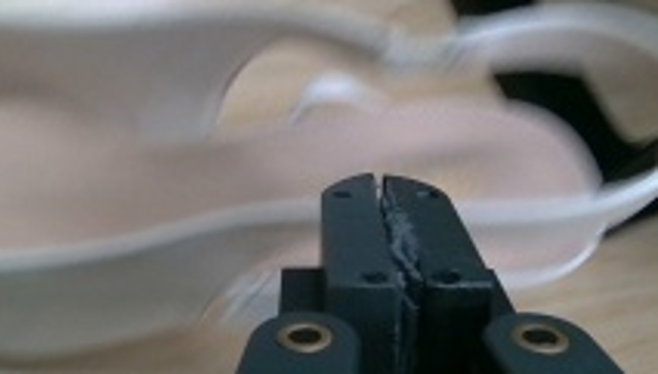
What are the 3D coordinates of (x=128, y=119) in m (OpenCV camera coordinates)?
(-0.057, -0.019, 0.190)

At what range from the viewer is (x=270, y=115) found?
0.23 m

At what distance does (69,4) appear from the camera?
0.725 feet

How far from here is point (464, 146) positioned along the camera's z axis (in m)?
0.19

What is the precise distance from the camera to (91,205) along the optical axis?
18.4 centimetres

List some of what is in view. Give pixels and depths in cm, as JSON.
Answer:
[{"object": "shoe", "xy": [41, 146], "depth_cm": 18.6}]

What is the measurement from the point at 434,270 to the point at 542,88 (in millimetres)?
212

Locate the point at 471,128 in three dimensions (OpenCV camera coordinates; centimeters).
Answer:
(3.9, -1.6, 18.9)

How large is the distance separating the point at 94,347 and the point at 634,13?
0.32 metres

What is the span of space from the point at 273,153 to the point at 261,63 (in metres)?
0.07

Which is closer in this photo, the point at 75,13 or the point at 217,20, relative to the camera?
the point at 217,20

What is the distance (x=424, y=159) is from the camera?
0.612ft

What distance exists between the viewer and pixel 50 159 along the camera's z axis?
7.33 inches

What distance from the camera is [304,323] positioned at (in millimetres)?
77

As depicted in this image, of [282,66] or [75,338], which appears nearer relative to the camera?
[75,338]

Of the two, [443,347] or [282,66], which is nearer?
[443,347]

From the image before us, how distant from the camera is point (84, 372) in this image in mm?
166

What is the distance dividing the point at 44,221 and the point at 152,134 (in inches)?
1.50
